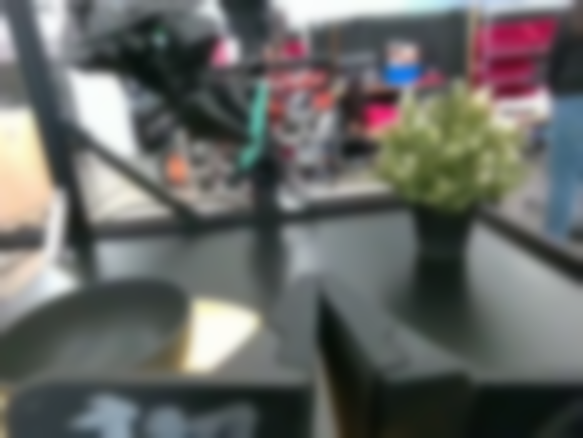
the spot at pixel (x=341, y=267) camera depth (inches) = 20.8
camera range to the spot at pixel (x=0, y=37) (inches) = 156.3
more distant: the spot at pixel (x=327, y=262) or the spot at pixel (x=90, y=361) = spot at pixel (x=327, y=262)
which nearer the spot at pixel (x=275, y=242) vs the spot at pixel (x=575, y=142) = spot at pixel (x=275, y=242)
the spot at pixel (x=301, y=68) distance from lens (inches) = 90.8
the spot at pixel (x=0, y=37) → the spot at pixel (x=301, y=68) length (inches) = 143.9
